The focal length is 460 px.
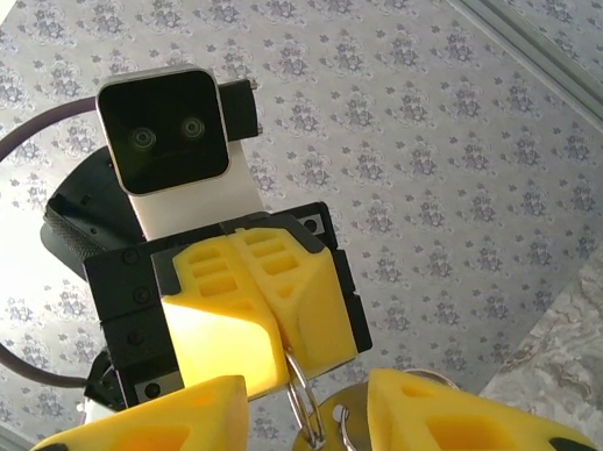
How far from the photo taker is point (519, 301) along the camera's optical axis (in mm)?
780

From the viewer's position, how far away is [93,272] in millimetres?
167

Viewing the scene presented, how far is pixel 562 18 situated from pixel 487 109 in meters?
0.160

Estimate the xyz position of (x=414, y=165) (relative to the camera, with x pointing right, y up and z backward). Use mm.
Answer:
(183, 97, -732)

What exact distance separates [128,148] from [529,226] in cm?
74.1

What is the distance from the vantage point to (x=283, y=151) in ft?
2.361

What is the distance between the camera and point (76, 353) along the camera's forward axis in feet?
2.477

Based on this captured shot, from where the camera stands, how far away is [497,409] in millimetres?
72

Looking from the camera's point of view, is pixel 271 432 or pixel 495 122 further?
pixel 271 432

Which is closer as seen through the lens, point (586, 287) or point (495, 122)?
point (586, 287)

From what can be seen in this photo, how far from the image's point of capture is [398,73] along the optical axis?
709 mm

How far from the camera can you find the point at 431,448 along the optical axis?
62 mm

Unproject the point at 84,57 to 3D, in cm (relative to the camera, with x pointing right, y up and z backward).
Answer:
(-33.0, 25.6, -68.3)

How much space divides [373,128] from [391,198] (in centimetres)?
11.6

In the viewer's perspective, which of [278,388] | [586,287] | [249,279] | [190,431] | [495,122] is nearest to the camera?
[190,431]

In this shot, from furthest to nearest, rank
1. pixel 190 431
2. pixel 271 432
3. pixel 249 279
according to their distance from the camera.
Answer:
pixel 271 432
pixel 249 279
pixel 190 431

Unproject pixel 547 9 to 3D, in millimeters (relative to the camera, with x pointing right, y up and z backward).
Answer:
(342, 300, -621)

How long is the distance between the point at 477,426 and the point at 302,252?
2.99 inches

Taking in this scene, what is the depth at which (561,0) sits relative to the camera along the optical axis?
588mm

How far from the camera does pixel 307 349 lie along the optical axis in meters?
0.111

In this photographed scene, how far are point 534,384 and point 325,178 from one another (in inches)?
16.95

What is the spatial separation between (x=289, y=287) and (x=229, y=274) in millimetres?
21

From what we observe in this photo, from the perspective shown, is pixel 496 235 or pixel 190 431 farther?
pixel 496 235
